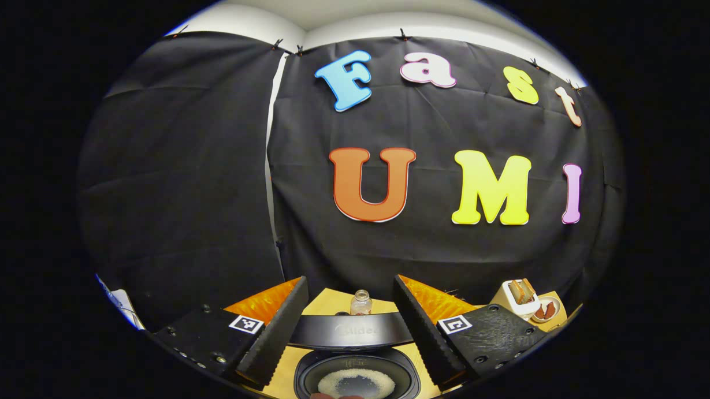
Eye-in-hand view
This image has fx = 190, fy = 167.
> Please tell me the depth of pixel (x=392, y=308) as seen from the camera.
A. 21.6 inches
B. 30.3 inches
A.
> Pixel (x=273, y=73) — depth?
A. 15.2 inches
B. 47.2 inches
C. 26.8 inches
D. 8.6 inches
C.
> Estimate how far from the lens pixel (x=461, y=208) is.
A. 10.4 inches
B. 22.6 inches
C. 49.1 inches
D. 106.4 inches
B.
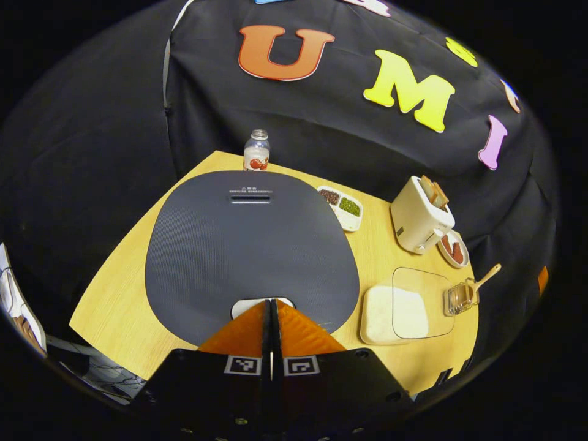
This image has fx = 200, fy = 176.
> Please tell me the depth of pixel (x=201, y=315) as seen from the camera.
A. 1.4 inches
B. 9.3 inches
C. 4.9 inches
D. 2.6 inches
C.
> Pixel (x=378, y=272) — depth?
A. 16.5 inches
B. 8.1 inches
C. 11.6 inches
A.
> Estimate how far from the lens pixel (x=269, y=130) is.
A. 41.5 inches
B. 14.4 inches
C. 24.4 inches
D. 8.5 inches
C.
